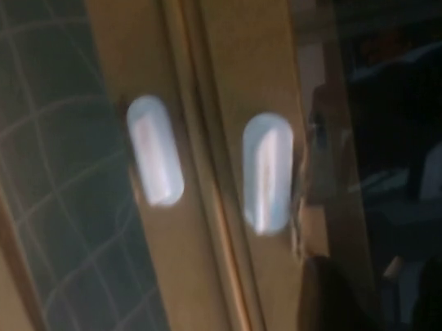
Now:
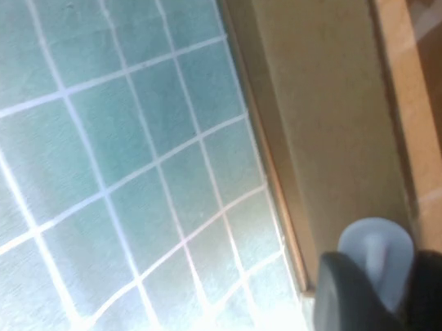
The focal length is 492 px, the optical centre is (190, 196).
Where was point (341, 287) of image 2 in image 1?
on the gripper
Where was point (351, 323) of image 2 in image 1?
on the gripper
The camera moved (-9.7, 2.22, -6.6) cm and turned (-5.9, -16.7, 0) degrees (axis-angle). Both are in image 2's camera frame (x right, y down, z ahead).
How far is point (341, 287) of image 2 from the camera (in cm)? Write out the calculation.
Same point in image 1: it moves with the camera, so can't triangulate
Depth by eye ≈ 9.4 cm
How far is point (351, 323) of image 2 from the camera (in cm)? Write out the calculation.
Same point in image 1: it moves with the camera, so can't triangulate
Depth by eye ≈ 7.8 cm
